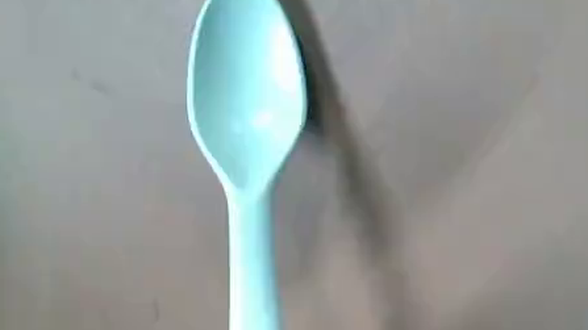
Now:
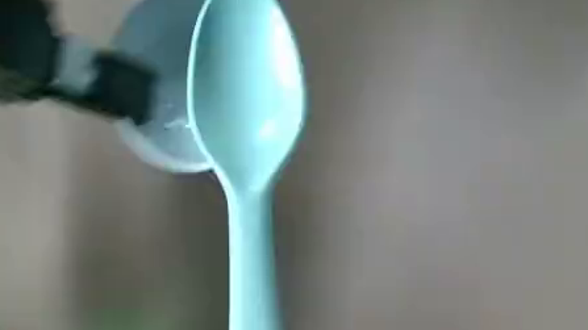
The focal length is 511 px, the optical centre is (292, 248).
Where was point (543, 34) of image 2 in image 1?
out of view
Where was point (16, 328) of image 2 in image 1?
out of view
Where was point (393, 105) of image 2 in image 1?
out of view
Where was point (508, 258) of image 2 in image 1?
[141, 111]
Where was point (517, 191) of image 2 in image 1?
out of view
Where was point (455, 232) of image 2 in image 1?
[66, 48]
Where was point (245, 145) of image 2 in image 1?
moved
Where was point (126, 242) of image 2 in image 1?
out of view
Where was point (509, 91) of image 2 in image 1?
out of view
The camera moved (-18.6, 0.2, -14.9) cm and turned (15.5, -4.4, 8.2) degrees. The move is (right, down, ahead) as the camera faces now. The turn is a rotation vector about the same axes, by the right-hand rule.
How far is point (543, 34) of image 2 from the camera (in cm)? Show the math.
Same point in image 1: out of view, so can't triangulate
Depth by eye ≈ 28.6 cm
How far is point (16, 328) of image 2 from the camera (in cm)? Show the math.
Same point in image 1: out of view, so can't triangulate
Depth by eye ≈ 69.4 cm
